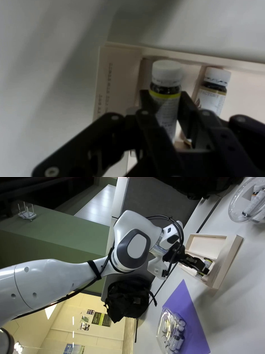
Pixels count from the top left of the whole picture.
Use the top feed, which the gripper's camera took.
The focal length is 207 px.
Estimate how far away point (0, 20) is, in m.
0.190
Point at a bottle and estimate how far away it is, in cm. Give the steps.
Position in the image: (167, 103)
Edge pixels: (153, 98), (178, 102)
Size in pixels = sqrt((178 - 153)^2 + (102 - 98)^2) = 25 px
Real size ≈ 1.9 cm
Distance = focal length * real size / size in pixels = 207 * 1.9 / 25 = 15.7 cm
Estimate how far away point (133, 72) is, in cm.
18.0
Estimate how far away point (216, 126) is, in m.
0.110
